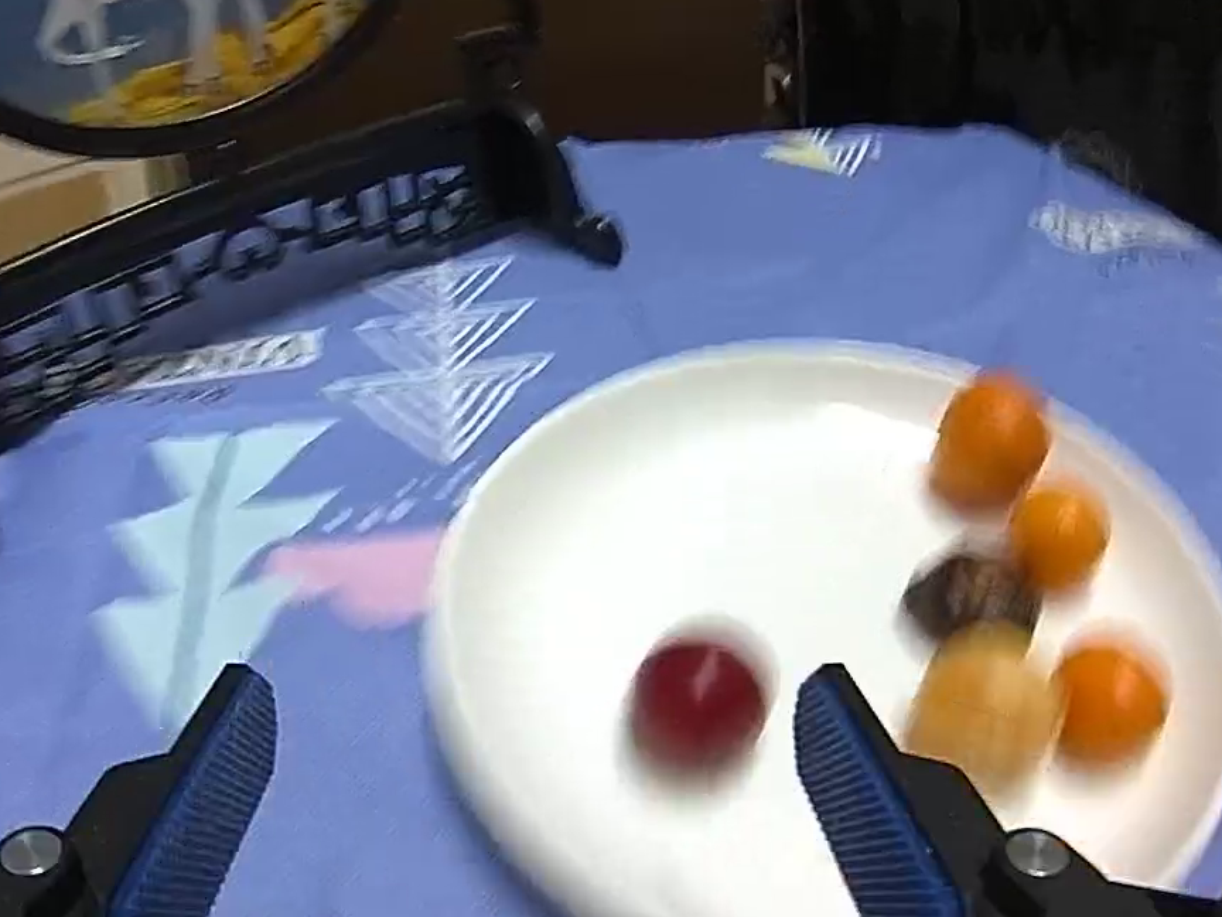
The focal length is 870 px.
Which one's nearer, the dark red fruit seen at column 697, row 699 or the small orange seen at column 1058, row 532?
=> dark red fruit
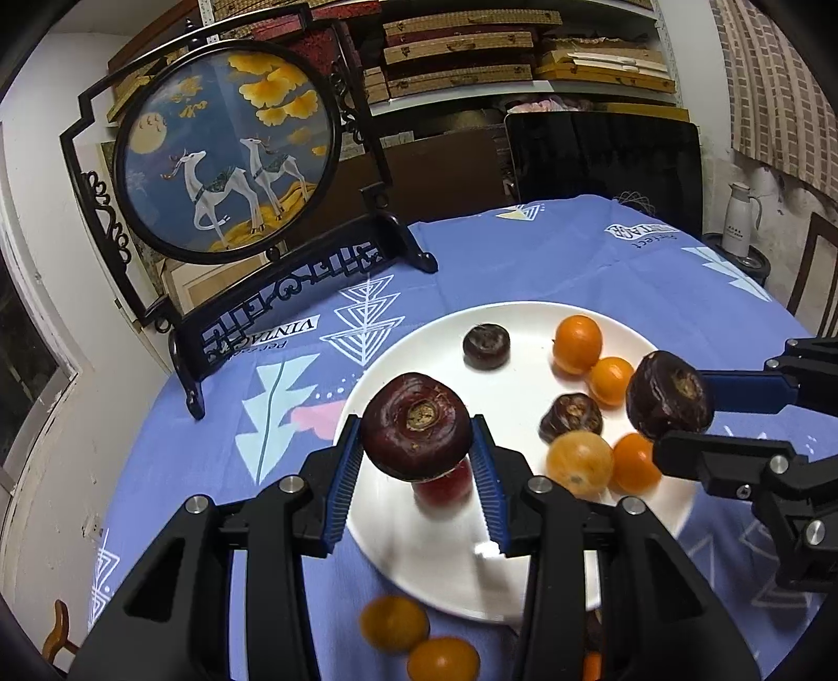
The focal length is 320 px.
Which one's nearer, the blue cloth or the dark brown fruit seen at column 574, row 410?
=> dark brown fruit
